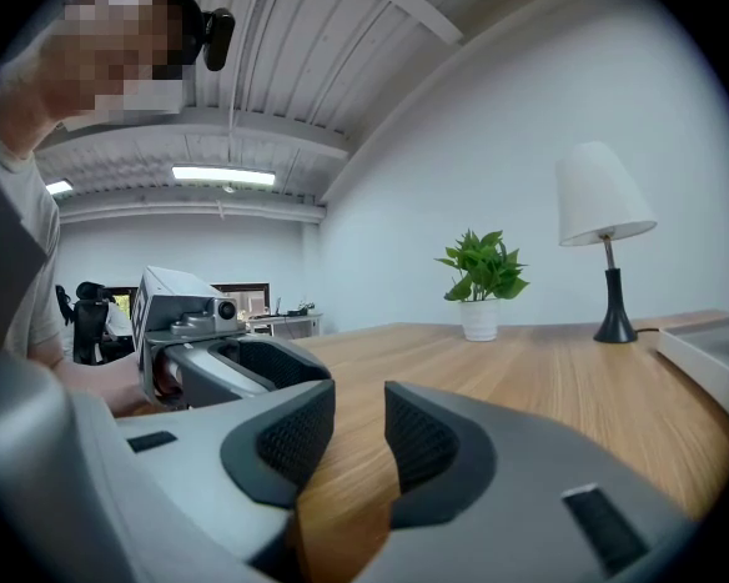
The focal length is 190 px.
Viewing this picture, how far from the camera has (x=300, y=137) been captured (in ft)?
5.263

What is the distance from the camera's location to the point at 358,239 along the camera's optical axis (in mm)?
2064

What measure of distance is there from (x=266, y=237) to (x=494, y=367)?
3.360 metres

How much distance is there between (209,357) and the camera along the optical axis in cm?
10.0

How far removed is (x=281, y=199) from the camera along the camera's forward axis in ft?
9.469

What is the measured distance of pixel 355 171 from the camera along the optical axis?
2.088 m

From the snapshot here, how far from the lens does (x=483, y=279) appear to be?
16.44 inches

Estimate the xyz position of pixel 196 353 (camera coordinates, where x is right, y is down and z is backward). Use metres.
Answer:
(-0.114, 0.043, -0.098)

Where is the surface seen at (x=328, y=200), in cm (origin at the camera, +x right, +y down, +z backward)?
(-54.8, -143.2, -274.1)

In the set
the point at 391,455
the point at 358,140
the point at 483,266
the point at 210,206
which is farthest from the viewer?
the point at 210,206

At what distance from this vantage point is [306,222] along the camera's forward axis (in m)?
3.058

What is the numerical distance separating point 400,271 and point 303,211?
2066 mm

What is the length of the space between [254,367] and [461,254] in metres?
0.472

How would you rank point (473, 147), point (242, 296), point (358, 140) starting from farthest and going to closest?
point (242, 296), point (358, 140), point (473, 147)

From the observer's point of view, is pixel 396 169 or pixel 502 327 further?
pixel 396 169

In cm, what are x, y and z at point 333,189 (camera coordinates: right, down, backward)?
(-43.4, -149.2, -251.1)

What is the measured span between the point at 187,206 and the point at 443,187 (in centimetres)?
320.6

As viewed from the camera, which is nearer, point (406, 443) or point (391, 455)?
point (406, 443)

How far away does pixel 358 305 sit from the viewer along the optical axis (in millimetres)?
2095

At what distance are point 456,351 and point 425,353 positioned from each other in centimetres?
6.7

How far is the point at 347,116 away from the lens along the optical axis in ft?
5.539

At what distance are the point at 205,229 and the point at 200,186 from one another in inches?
26.61

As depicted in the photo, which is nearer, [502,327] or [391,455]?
[391,455]
